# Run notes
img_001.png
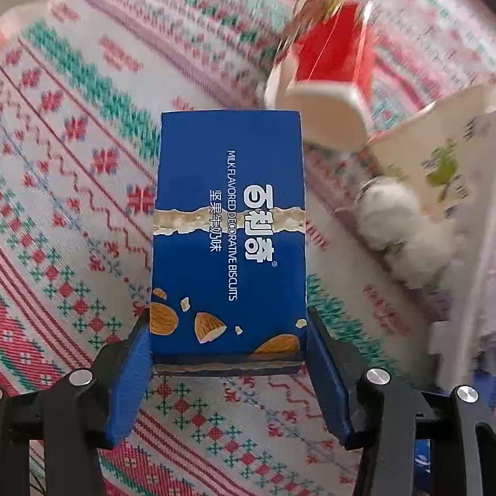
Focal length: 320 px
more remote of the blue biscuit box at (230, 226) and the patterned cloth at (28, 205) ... The patterned cloth.
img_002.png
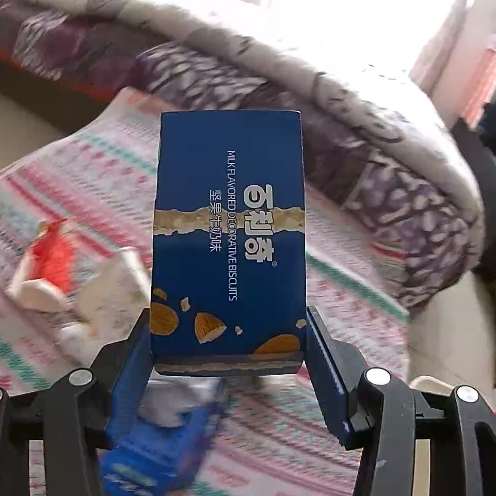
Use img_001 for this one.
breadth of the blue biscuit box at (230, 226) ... 5.1 cm.
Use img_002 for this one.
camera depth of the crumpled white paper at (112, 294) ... 27.9 cm.
